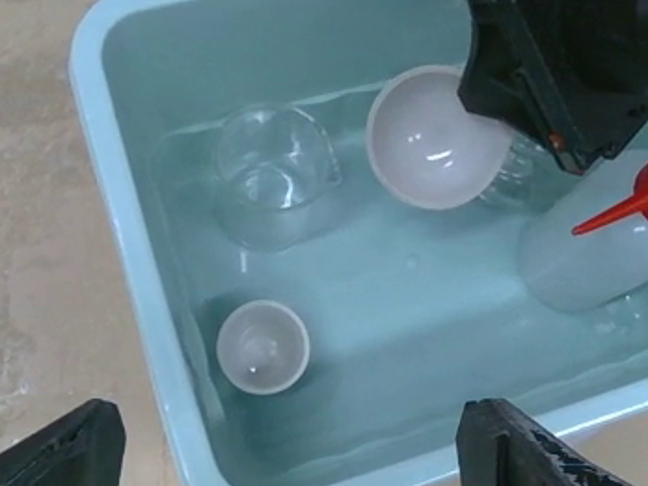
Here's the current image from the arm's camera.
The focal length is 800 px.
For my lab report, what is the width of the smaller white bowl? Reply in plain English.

Around 4.5 centimetres across.

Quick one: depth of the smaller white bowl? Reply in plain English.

That's 39.2 centimetres.

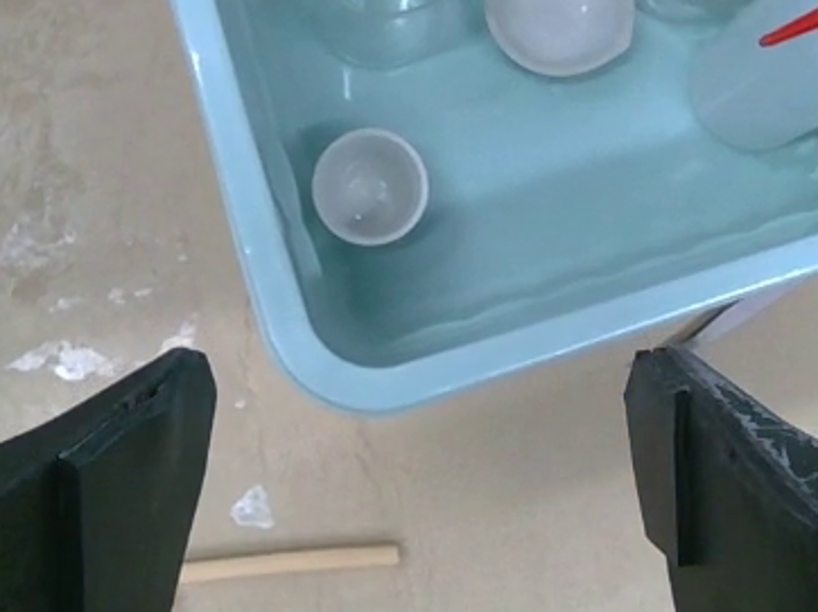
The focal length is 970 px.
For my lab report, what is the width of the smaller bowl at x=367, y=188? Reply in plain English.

Around 4.4 centimetres across.

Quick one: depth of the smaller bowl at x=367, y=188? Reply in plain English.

That's 38.0 centimetres.

